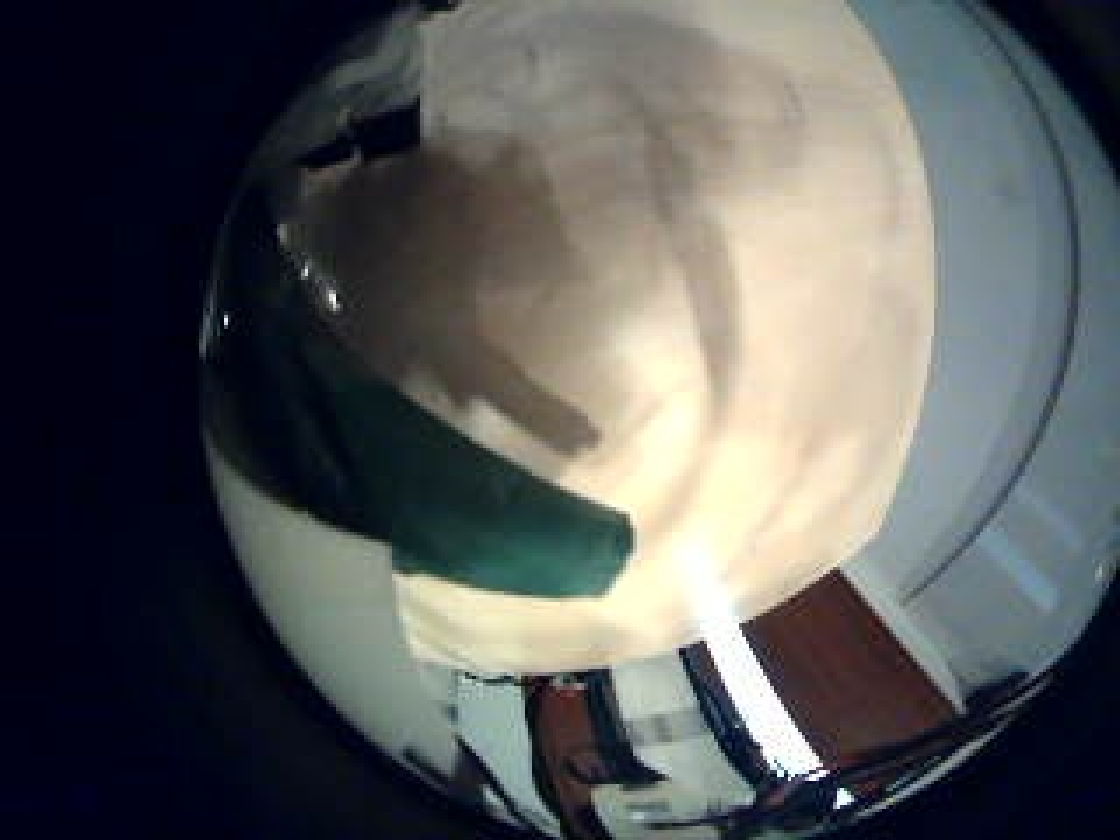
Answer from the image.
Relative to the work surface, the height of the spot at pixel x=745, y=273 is 0 millimeters.
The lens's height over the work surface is 78 millimeters.
